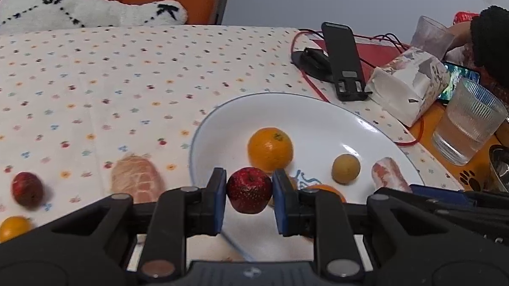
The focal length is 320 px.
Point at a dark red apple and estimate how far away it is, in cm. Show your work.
Pixel: (248, 188)
Opposite edges: (249, 167), (249, 213)
Size in pixels = 213 - 167 = 46 px
Actual size ≈ 2.1 cm
Depth = focal length * actual size / size in pixels = 320 * 2.1 / 46 = 14.6 cm
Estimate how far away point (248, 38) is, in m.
0.515
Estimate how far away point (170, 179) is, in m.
0.244
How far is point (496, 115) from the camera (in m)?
0.327
